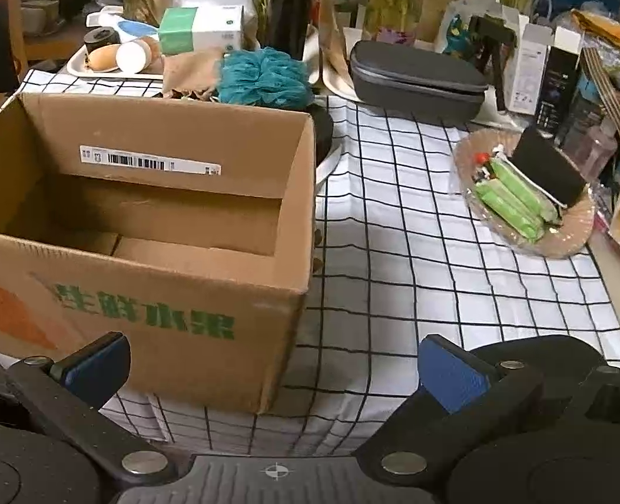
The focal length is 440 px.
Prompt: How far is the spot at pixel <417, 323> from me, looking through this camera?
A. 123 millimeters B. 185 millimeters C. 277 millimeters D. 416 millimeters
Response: D

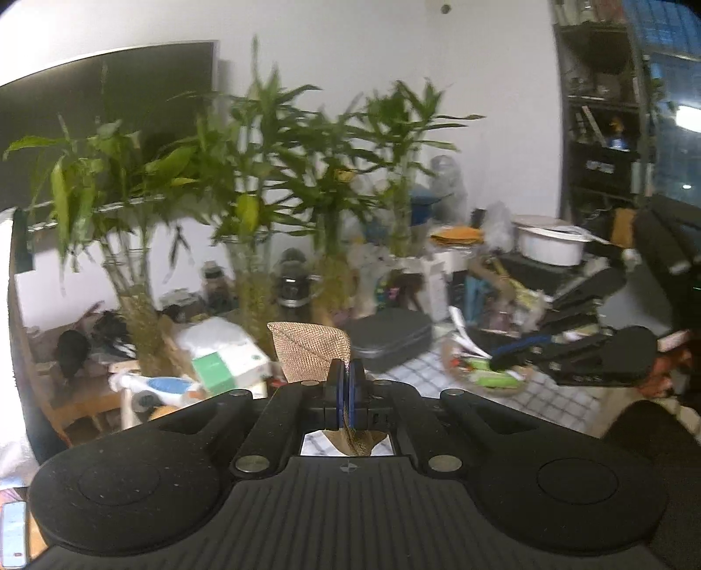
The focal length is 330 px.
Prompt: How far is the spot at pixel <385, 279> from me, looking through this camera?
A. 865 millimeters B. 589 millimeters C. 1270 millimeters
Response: A

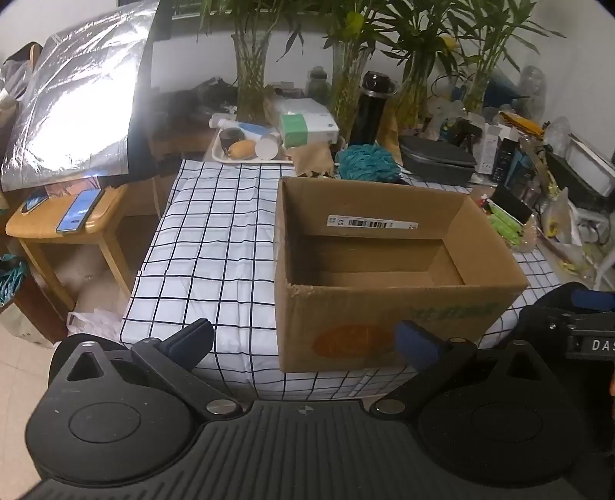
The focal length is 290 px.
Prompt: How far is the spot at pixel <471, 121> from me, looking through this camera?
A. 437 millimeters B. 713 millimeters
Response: B

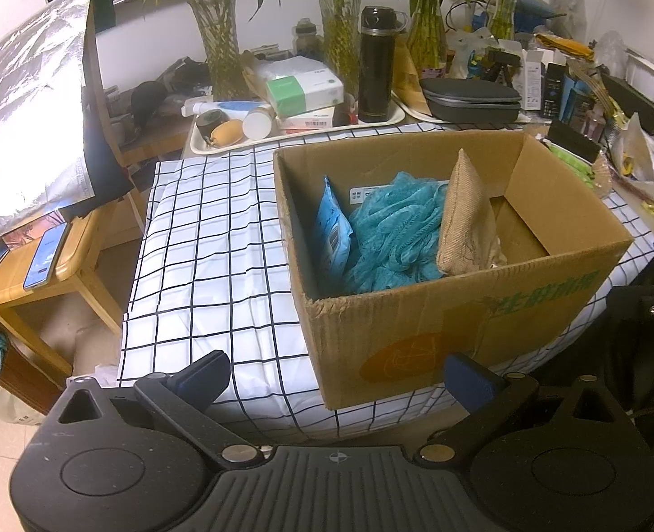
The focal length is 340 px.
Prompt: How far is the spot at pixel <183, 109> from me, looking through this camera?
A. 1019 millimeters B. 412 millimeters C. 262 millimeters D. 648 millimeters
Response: D

